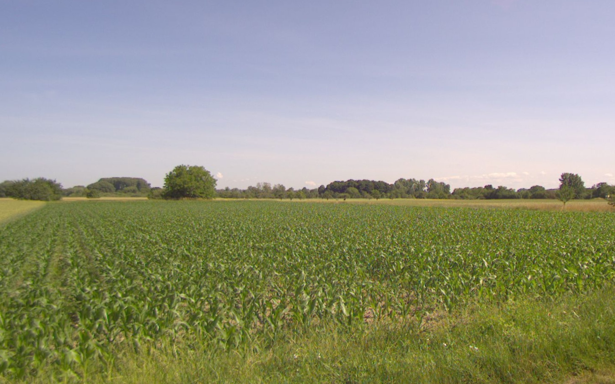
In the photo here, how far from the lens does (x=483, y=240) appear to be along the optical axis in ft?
58.0

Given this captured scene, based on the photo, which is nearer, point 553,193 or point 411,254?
point 411,254

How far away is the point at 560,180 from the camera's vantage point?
214ft

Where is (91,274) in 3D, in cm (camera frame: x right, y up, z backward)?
(-611, -225, -1327)

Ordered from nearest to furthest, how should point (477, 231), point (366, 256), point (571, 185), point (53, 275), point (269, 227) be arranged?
point (366, 256) < point (53, 275) < point (477, 231) < point (269, 227) < point (571, 185)

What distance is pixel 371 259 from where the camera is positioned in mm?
12586

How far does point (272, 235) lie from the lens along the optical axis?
21.1 meters

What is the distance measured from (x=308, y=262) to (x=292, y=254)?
32.9 inches

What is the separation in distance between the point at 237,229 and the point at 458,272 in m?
15.6

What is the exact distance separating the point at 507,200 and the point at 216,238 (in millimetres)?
58827

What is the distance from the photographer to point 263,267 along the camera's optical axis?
491 inches

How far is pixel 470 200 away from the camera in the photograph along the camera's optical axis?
2890 inches

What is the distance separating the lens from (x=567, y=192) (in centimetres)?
6416

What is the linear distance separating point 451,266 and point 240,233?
12.3 metres

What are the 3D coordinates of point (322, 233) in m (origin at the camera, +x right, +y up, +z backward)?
(0.76, -1.95, -21.87)

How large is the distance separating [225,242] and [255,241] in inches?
58.2

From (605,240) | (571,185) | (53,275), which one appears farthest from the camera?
(571,185)

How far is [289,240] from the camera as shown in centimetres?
1812

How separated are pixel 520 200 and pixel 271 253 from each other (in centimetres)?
6101

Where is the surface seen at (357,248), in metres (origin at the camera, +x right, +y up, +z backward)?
(1.61, -1.74, -14.36)

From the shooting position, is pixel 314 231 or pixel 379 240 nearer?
pixel 379 240

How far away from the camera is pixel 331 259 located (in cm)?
1222
